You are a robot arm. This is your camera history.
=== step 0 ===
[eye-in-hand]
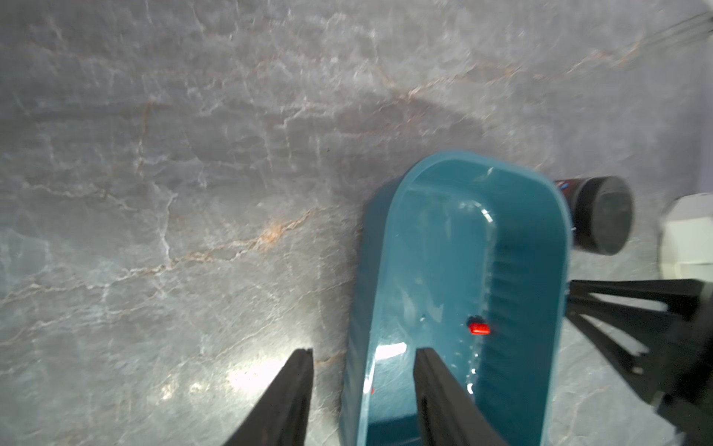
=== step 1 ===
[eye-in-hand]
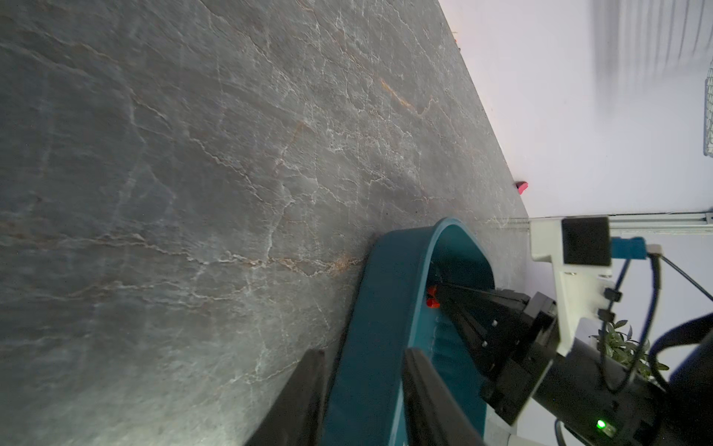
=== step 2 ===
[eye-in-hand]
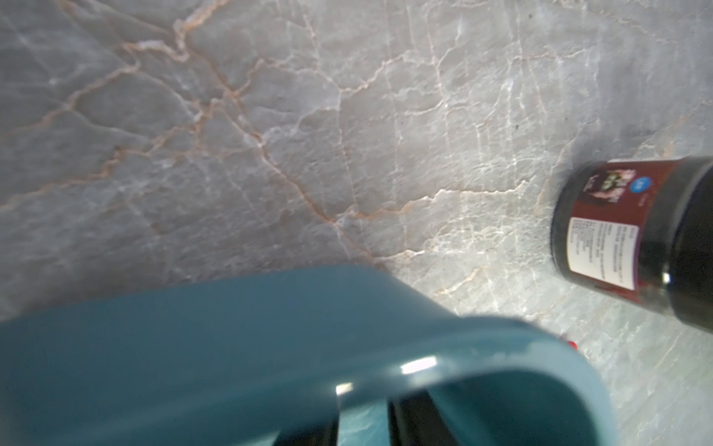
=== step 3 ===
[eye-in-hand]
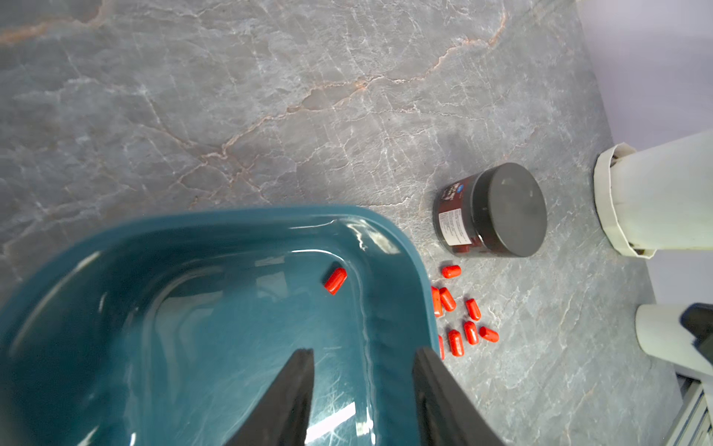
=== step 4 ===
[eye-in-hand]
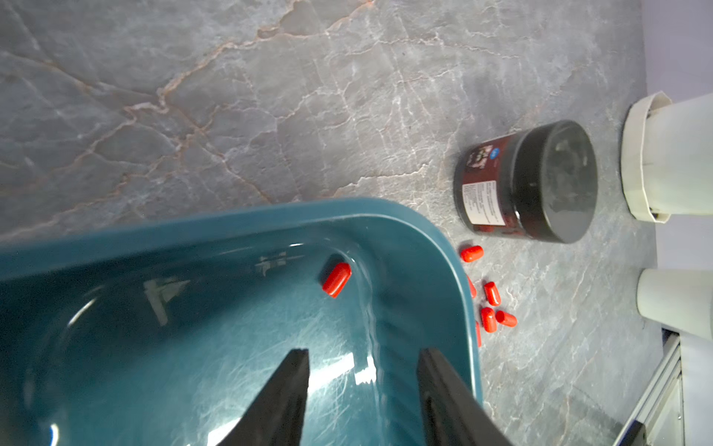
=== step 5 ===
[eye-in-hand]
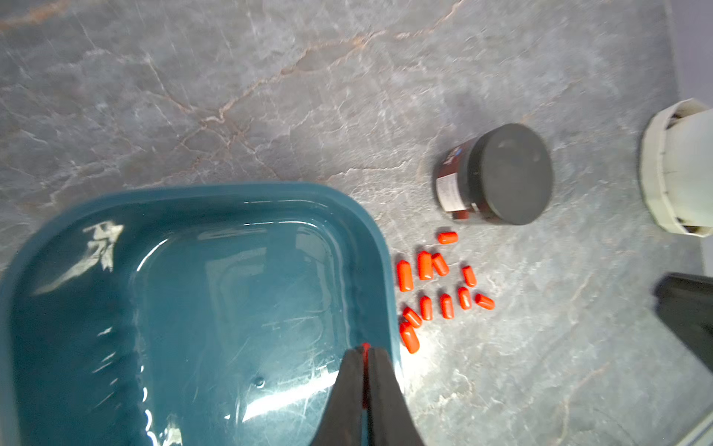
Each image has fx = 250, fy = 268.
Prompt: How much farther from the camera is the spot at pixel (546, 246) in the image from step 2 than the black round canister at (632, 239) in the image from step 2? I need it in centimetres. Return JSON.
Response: {"value_cm": 3.3}

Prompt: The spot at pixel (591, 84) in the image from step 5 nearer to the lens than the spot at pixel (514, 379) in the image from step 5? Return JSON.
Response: {"value": false}

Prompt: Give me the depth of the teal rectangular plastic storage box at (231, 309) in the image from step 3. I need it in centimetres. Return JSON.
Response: {"value_cm": 15.4}

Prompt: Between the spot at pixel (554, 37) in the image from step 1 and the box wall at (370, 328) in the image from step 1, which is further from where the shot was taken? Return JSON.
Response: {"value": "spot at pixel (554, 37) in the image from step 1"}

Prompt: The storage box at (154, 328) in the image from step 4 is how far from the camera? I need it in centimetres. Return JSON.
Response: {"value_cm": 10.6}

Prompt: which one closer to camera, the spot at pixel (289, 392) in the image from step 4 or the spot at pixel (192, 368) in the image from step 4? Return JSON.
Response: {"value": "spot at pixel (289, 392) in the image from step 4"}

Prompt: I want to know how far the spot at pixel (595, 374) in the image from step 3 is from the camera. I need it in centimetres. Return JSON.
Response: {"value_cm": 30.8}

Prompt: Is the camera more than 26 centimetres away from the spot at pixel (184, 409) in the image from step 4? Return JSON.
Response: {"value": false}

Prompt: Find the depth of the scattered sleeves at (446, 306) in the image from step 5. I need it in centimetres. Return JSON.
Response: {"value_cm": 22.1}

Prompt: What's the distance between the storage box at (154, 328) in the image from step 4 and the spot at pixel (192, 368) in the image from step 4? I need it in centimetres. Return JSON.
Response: {"value_cm": 2.4}

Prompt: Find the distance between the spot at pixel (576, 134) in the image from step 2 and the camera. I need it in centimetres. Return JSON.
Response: {"value_cm": 13.4}

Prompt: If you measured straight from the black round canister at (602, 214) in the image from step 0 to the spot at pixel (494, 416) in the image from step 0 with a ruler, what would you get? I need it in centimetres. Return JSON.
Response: {"value_cm": 19.6}

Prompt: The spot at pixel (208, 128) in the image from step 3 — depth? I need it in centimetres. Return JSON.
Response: {"value_cm": 16.3}

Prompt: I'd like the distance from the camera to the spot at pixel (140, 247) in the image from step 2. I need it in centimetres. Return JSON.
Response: {"value_cm": 7.3}

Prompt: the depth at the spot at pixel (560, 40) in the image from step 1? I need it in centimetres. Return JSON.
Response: {"value_cm": 37.5}

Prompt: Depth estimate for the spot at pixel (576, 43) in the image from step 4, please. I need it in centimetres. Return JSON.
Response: {"value_cm": 26.7}

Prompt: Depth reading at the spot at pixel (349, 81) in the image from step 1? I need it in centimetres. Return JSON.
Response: {"value_cm": 21.2}

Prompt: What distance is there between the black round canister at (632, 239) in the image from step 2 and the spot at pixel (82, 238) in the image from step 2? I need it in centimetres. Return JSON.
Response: {"value_cm": 19.6}

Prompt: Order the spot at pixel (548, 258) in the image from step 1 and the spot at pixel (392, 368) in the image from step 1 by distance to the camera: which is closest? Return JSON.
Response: {"value": "spot at pixel (392, 368) in the image from step 1"}

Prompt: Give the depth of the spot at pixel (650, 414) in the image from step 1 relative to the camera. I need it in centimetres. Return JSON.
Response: {"value_cm": 15.6}

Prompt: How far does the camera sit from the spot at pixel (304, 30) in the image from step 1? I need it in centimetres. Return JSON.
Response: {"value_cm": 17.9}

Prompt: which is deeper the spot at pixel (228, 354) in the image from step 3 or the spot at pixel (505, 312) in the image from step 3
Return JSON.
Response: {"value": "spot at pixel (505, 312) in the image from step 3"}

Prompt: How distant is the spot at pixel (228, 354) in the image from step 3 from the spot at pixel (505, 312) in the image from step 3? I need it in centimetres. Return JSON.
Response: {"value_cm": 25.1}

